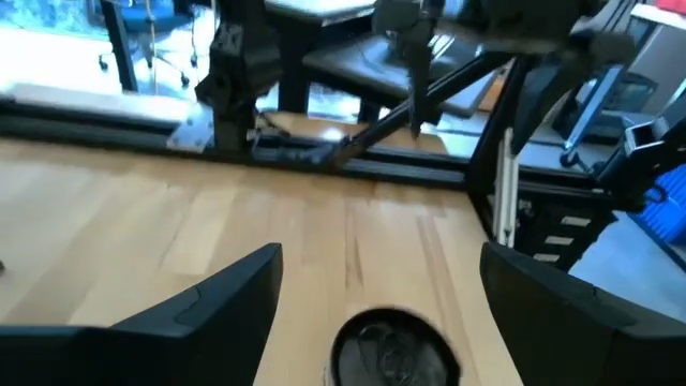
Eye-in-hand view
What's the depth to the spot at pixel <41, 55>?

250 cm

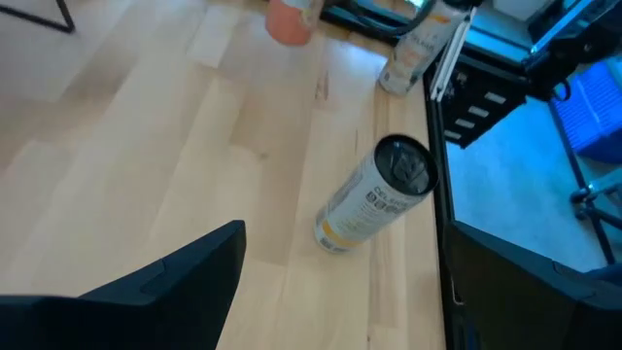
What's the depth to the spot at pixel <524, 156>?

193 cm

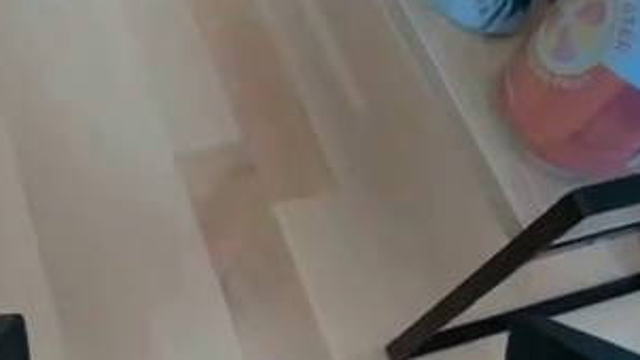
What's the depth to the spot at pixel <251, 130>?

45 cm

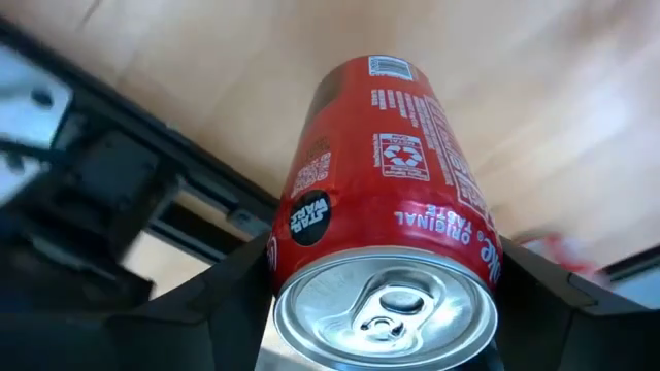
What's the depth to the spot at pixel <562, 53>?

18 cm

